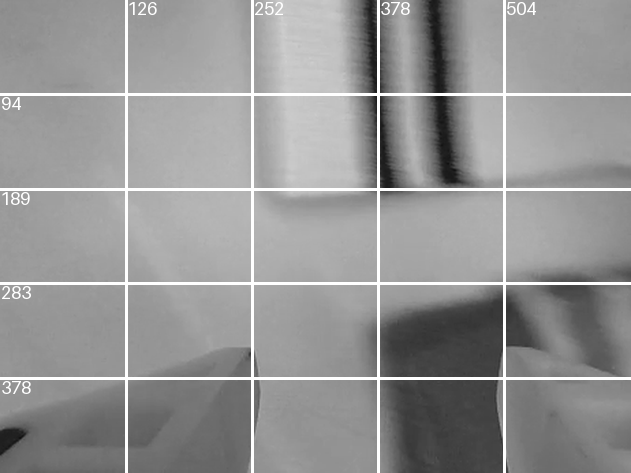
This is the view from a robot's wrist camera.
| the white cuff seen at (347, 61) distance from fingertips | 10 cm |
